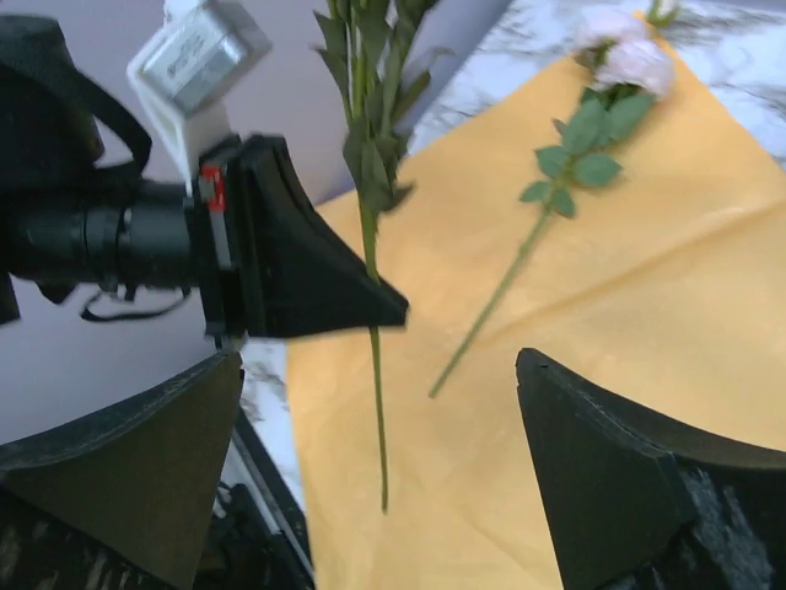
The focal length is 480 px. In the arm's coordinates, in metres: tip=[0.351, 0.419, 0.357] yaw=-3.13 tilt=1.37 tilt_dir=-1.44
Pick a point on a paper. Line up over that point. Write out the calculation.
Paper: at (653, 294)
Going straight down, the gripper lands at: (588, 470)
Error right in the image ≈ 0.083 m
Error up in the image ≈ 0.140 m
Image right, in the arm's axes = (cos(yaw), sin(yaw)) = (cos(-3.13), sin(-3.13)) = (-1.000, -0.012)
Image up, in the arm's axes = (-sin(yaw), cos(yaw)) = (0.012, -1.000)
Move = error right * image right + error up * image up = 0.083 * (-1.000, -0.012) + 0.140 * (0.012, -1.000) = (-0.081, -0.141) m
New position = tip + move = (0.351, 0.419) + (-0.081, -0.141) = (0.270, 0.278) m
Length of the move = sqrt((-0.081)^2 + (-0.141)^2) = 0.163 m
Lined up before moving (within 0.02 m)? 0.163 >= 0.02, so no
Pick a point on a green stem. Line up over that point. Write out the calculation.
Green stem: at (525, 248)
Going straight down, the gripper lands at: (588, 470)
Error right in the image ≈ -0.023 m
Error up in the image ≈ 0.221 m
Image right, in the arm's axes = (cos(yaw), sin(yaw)) = (cos(-3.13), sin(-3.13)) = (-1.000, -0.012)
Image up, in the arm's axes = (-sin(yaw), cos(yaw)) = (0.012, -1.000)
Move = error right * image right + error up * image up = -0.023 * (-1.000, -0.012) + 0.221 * (0.012, -1.000) = (0.026, -0.221) m
New position = tip + move = (0.351, 0.419) + (0.026, -0.221) = (0.377, 0.198) m
Length of the move = sqrt(0.026^2 + (-0.221)^2) = 0.223 m
Lined up before moving (within 0.02 m)? 0.223 >= 0.02, so no
